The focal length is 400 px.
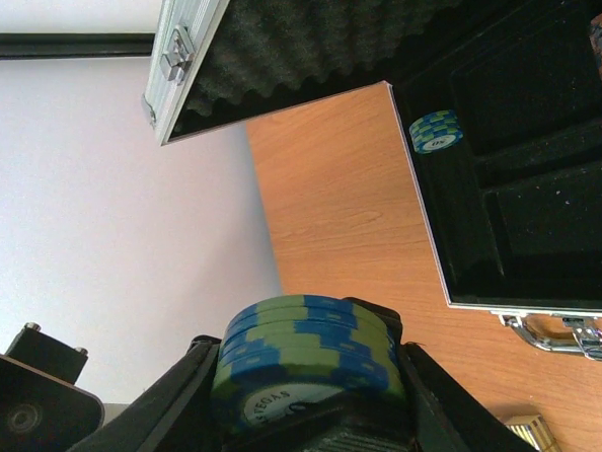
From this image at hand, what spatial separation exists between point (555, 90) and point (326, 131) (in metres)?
0.284

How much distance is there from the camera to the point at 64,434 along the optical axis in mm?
116

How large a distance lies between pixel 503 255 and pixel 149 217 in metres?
0.568

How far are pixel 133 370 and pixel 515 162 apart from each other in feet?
2.099

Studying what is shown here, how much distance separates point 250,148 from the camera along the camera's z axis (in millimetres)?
713

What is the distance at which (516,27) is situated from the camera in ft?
0.815

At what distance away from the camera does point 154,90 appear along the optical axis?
0.217 meters

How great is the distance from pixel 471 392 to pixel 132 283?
0.535 m

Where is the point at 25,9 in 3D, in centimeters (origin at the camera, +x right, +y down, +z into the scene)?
(-37.8, -29.8, 54.0)

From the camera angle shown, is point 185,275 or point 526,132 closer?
point 526,132

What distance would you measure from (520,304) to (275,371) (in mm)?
266

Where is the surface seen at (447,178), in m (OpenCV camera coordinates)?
(0.124, -0.040, 0.335)

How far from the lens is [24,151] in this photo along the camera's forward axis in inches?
24.01

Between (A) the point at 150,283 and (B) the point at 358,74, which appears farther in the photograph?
(A) the point at 150,283

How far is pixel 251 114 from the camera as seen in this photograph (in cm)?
28.2

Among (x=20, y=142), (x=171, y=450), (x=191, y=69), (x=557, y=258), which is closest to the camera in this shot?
(x=171, y=450)

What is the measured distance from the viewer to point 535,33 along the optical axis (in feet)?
0.825

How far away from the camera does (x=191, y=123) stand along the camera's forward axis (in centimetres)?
25.8

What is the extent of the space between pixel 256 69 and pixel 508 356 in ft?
1.007

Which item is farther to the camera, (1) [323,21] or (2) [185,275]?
(2) [185,275]

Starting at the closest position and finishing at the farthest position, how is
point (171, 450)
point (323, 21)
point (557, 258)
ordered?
point (171, 450)
point (323, 21)
point (557, 258)

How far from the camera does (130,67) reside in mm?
687

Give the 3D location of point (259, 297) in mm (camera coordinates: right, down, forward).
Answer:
(-79, 137, 765)
